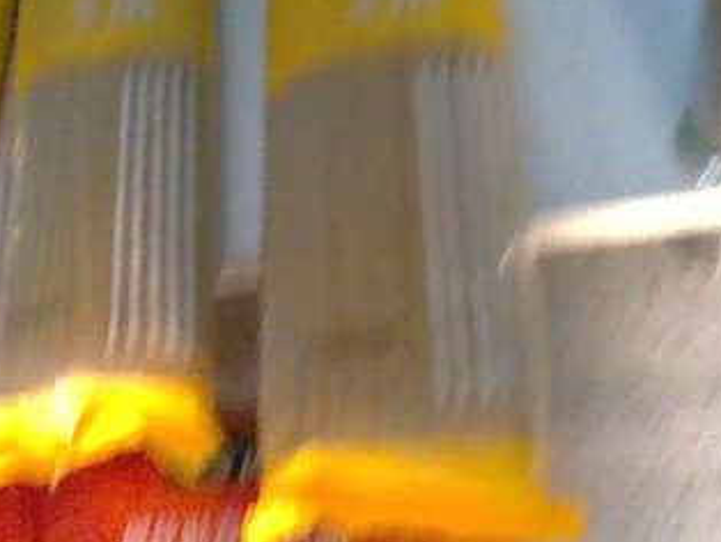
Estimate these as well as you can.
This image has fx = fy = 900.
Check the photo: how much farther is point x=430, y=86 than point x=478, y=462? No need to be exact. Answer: about 2 in
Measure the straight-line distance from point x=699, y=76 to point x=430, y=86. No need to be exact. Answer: about 3 in
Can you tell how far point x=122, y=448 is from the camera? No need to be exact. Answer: about 12 in
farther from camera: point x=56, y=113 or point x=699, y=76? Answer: point x=56, y=113
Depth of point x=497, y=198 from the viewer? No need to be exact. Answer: about 10 in
